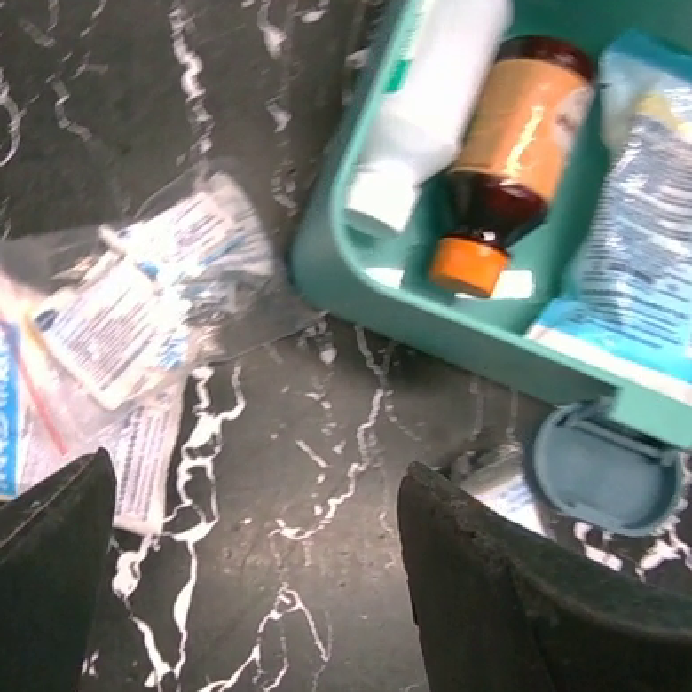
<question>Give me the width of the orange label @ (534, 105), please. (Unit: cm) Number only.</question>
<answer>3.9</answer>
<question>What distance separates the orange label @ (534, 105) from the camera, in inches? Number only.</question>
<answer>10.4</answer>
